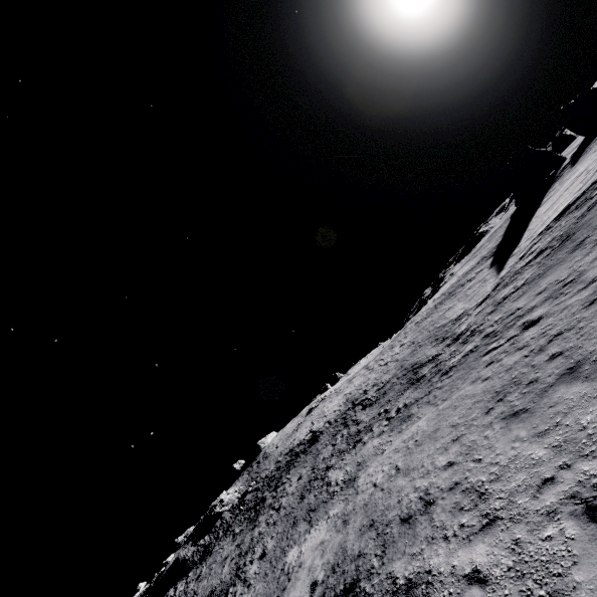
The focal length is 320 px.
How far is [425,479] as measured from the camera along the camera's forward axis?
9.68 meters

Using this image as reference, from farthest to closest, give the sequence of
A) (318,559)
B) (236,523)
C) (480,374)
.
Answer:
(236,523)
(318,559)
(480,374)

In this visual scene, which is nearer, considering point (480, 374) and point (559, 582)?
point (559, 582)

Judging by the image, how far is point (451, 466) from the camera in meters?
8.89

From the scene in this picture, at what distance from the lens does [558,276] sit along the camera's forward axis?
41.0 ft

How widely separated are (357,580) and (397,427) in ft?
31.9

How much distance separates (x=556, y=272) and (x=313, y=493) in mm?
19884

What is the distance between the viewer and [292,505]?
24.5 metres

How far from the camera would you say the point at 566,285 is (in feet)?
36.7

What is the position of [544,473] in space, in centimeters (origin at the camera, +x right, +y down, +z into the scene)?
(444, 317, 569)

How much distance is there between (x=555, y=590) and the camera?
3.98m

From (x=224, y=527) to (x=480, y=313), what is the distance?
42.5m

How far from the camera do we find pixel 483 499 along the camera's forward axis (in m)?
6.67

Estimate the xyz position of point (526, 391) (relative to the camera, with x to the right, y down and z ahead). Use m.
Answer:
(6.03, 2.47, 8.38)

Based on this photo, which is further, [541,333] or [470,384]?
[470,384]

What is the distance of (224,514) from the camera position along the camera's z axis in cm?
4599

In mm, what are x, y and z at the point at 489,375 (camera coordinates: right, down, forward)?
(6833, 2757, 11310)

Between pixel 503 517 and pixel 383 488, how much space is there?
23.8 ft

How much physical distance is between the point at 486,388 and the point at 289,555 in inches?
578

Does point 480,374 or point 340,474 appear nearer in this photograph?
point 480,374

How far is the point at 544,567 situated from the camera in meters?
4.34

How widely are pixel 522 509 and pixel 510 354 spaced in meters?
6.79

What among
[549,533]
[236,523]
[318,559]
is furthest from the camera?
[236,523]
